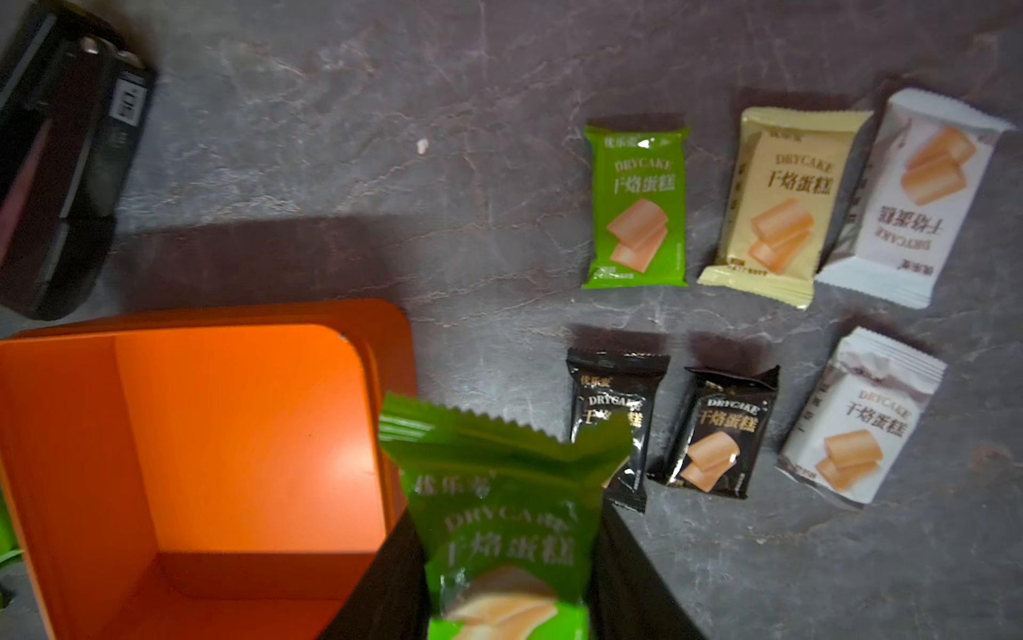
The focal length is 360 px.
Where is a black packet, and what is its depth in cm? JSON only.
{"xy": [719, 434], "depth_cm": 18.9}
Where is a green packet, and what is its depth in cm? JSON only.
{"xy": [637, 161], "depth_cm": 17.3}
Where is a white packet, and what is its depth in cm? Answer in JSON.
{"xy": [854, 428], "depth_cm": 18.6}
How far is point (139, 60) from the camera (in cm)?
18.7
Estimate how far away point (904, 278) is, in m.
0.17
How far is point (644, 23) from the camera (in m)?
0.18
